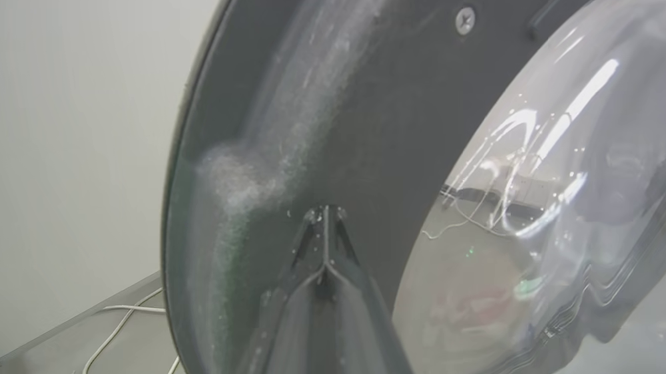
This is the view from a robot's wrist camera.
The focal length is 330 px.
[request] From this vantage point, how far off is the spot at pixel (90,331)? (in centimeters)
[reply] about 81.2 cm
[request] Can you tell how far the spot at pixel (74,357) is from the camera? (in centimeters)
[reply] about 74.3 cm
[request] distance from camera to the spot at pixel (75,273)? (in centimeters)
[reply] about 70.8 cm
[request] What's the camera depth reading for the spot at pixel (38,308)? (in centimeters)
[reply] about 68.8 cm
